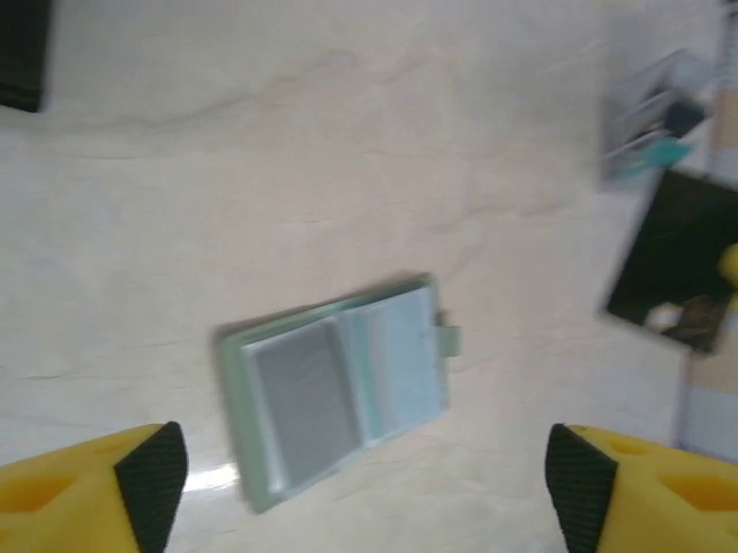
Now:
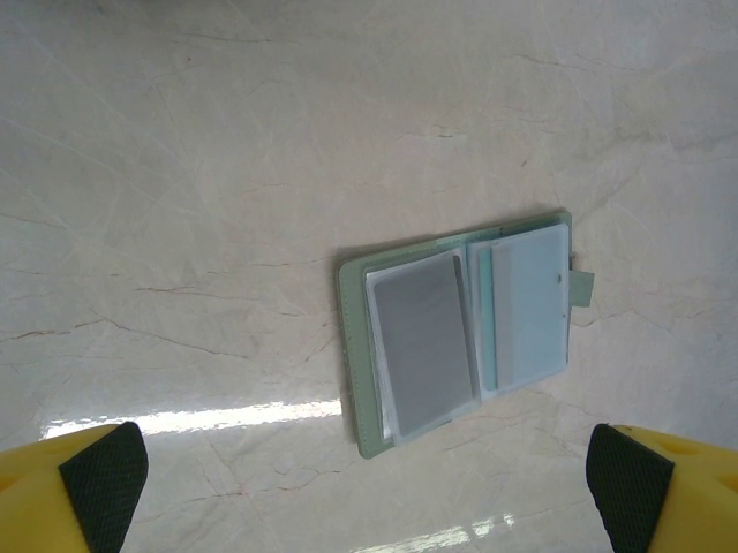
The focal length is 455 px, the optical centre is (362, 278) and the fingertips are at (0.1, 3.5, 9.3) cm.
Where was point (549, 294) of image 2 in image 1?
[418, 348]
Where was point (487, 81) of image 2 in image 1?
[346, 174]
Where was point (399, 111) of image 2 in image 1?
[268, 204]
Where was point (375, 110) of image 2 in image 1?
[245, 205]
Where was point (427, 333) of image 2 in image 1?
[309, 393]
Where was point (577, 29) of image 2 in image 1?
[423, 127]
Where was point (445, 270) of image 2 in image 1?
[320, 336]
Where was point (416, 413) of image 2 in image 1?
[304, 466]
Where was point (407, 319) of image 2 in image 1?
[289, 382]
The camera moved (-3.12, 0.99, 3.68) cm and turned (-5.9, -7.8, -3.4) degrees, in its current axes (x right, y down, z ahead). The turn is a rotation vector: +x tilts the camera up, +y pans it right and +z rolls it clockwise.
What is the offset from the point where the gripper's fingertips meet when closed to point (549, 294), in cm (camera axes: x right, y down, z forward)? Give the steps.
Same point in image 1: (418, 348)
Lens distortion: small
Without the rotation = (418, 348) rotated by (5.9, 7.8, 3.4) degrees = (478, 307)
Parallax in x = 478 - 549 = -71 px
Pixels from centre = 478 - 362 = 116 px
Depth = (focal length * move right - pixels from centre * move ahead) / parallax = (455 * (-3.12) - 116 * 3.68) / (-71) = (-1419.6 - 426.88) / (-71) = -1846.48 / (-71) = 26.0 cm
Right of the camera = (x - centre x) * depth / focal length = (549 - 362) * 26.0 / 455 = 10.7 cm
Down from the camera = (y - centre y) * depth / focal length = (294 - 278) * 26.0 / 455 = 0.9 cm
Offset = (right, down, depth) - fingertips = (10.7, 0.9, 26.0) - (0.1, 3.5, 9.3) = (10.6, -2.6, 16.7) cm
Between the fingers? no
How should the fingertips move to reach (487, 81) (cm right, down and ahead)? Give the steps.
Same point in image 1: (346, 174)
Lens distortion: small
Without the rotation = (346, 174) rotated by (5.9, 7.8, 3.4) degrees = (416, 124)
Parallax in x = 416 - 487 = -71 px
Pixels from centre = 416 - 362 = 54 px
Depth = (focal length * move right - pixels from centre * move ahead) / parallax = (455 * (-3.12) - 54 * 3.68) / (-71) = (-1419.6 - 198.72) / (-71) = -1618.32 / (-71) = 22.8 cm
Right of the camera = (x - centre x) * depth / focal length = (487 - 362) * 22.8 / 455 = 6.3 cm
Down from the camera = (y - centre y) * depth / focal length = (81 - 278) * 22.8 / 455 = -9.9 cm
Offset = (right, down, depth) - fingertips = (6.3, -9.9, 22.8) - (0.1, 3.5, 9.3) = (6.2, -13.4, 13.5) cm
Between the fingers? no
